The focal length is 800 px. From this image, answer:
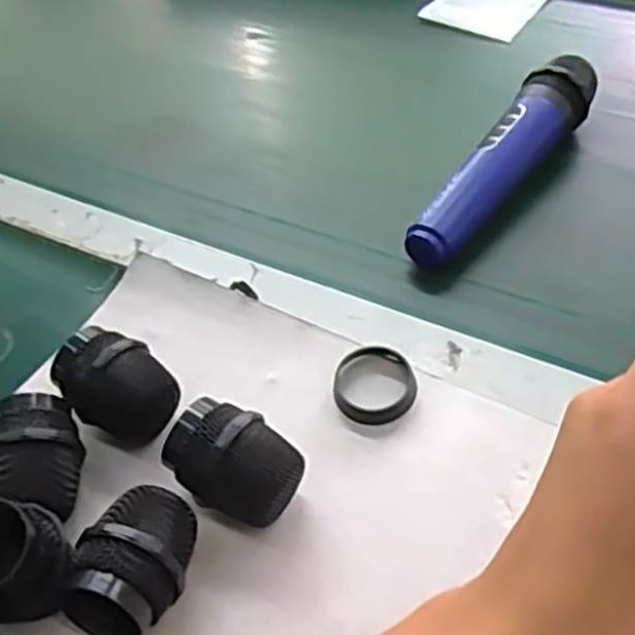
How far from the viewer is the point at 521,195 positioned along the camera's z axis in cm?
52.9

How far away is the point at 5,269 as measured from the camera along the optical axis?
516 millimetres

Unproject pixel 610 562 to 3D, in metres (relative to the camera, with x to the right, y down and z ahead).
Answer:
(0.081, 0.067, 0.220)

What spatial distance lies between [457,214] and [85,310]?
23.3 centimetres

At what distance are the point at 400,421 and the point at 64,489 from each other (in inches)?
6.63

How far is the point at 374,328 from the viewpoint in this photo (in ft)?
1.489

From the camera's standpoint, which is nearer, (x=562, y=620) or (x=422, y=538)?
(x=562, y=620)

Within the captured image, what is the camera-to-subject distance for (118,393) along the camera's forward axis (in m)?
0.406

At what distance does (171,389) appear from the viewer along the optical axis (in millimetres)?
417

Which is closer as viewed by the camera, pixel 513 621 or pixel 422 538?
pixel 513 621

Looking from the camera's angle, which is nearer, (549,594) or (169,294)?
(549,594)

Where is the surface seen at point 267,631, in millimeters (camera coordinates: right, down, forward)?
(-22, 137, 351)

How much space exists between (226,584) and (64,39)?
1491mm

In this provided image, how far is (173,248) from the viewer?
52.2cm

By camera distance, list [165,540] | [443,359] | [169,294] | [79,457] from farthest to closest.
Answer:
[169,294]
[443,359]
[79,457]
[165,540]

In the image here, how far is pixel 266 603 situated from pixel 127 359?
138mm

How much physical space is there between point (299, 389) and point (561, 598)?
0.229 meters

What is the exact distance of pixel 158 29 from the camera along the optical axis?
3.178 feet

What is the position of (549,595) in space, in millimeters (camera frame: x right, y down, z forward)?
(65, 78, 224)

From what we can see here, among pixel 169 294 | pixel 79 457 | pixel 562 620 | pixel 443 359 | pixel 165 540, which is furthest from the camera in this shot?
pixel 169 294

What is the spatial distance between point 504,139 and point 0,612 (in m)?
0.393

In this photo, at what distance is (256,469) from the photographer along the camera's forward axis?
36.3 centimetres

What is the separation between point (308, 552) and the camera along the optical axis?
373mm
